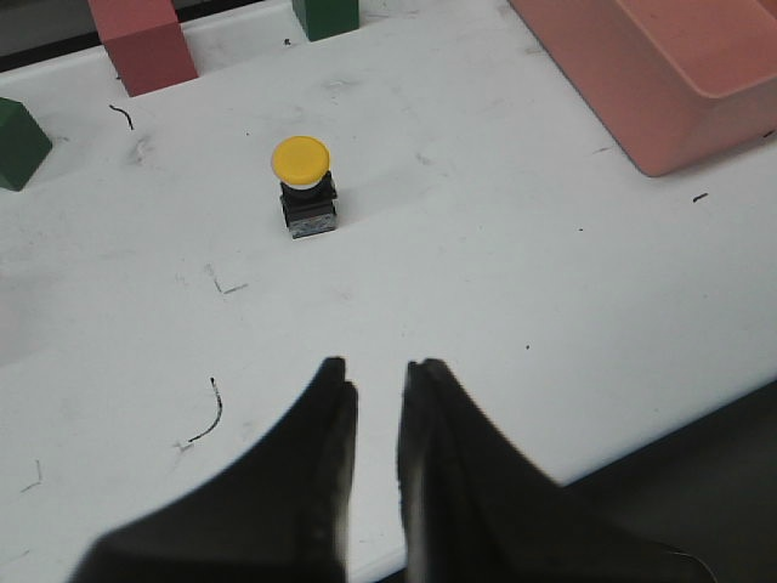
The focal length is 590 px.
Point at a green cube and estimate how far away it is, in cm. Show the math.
Position in the image: (26, 145)
Endpoints: (26, 108), (26, 182)
Apparent size = 182 - 108 = 74 px
Actual size ≈ 5.6 cm
Distance from the camera = focal length * actual size / apparent size = 590 * 5.6 / 74 = 44.6 cm
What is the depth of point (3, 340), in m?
0.402
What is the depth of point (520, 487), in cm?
8.1
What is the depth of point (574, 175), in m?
0.474
